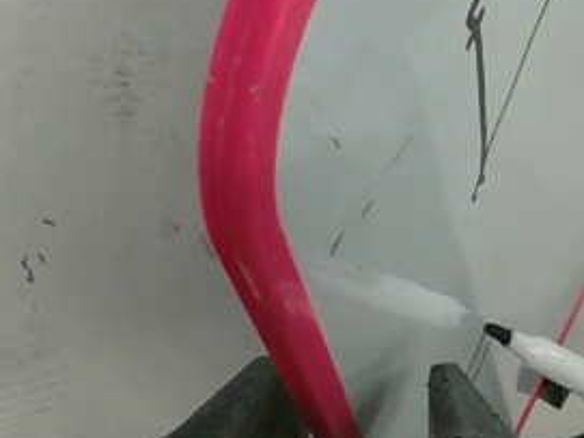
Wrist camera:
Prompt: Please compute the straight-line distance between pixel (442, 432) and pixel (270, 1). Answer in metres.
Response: About 0.057 m

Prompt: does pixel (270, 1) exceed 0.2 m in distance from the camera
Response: Nope

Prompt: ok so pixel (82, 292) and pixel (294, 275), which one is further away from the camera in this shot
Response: Pixel (82, 292)

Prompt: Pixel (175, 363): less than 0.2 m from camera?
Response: Nope

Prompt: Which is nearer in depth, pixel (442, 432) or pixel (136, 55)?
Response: Pixel (442, 432)

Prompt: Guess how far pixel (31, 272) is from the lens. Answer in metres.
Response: About 0.302 m

